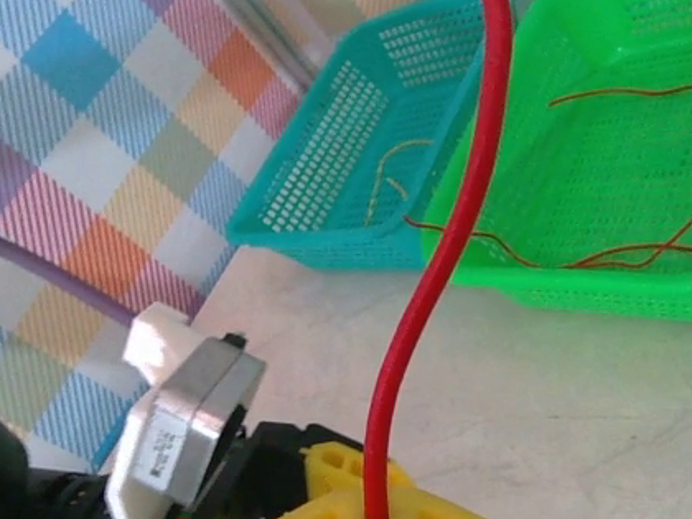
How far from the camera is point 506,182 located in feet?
1.859

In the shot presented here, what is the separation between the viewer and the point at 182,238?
905mm

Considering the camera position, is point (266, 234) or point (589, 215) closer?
point (589, 215)

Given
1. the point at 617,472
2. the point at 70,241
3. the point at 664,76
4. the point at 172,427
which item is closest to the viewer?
the point at 172,427

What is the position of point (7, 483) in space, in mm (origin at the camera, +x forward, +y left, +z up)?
(234, 122, -81)

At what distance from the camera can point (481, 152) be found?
7.2cm

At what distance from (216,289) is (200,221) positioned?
115mm

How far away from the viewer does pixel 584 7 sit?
619mm

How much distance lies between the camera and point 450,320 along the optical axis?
575 millimetres

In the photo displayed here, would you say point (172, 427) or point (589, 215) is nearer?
point (172, 427)

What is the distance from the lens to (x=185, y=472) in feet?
0.676

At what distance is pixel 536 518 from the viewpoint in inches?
16.52

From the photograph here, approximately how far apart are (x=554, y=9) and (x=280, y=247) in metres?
0.352

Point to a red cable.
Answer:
(435, 264)

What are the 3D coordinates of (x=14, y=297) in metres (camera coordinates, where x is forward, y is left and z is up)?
(0.757, 0.383, -0.044)

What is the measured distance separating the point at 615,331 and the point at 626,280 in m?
0.111

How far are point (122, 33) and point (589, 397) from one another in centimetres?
71.7

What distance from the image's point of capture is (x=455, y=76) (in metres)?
0.795
